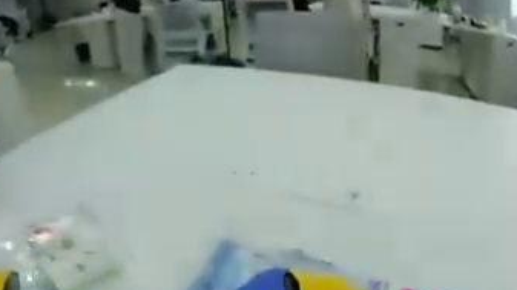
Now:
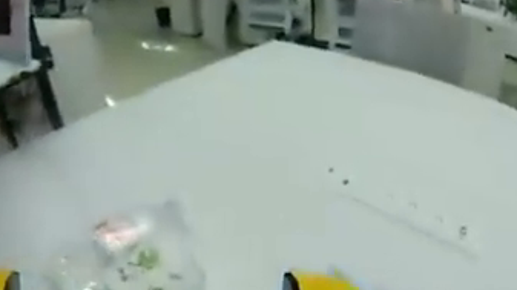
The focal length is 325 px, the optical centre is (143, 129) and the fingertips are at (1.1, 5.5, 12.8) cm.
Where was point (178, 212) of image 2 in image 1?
[96, 209]
